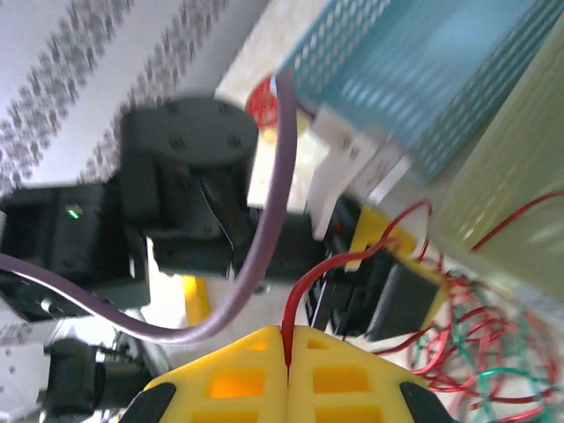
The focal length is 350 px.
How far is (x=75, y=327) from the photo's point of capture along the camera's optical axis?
2.153 ft

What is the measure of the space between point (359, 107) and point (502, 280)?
27.3 centimetres

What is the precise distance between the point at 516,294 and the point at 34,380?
0.44 meters

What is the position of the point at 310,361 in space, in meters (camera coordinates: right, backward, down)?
(0.006, -0.071, 0.030)

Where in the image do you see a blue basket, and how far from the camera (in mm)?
[423, 79], 373 mm

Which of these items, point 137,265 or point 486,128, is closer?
point 137,265

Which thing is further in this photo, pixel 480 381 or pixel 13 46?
pixel 13 46

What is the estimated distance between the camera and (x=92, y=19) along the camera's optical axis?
541 mm

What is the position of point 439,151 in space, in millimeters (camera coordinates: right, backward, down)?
(135, -296, -55)

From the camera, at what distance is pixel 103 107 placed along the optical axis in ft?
1.97

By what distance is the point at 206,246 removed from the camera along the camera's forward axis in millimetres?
217

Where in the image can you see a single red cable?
(300,287)

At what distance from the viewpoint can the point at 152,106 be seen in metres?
0.17

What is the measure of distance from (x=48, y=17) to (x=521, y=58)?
24.03 inches

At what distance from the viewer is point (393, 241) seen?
0.24 metres

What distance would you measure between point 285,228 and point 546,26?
10.48 inches

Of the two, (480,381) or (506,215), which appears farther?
(506,215)

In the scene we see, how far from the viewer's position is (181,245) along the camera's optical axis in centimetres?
21.6

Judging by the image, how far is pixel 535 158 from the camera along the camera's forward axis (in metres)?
0.28
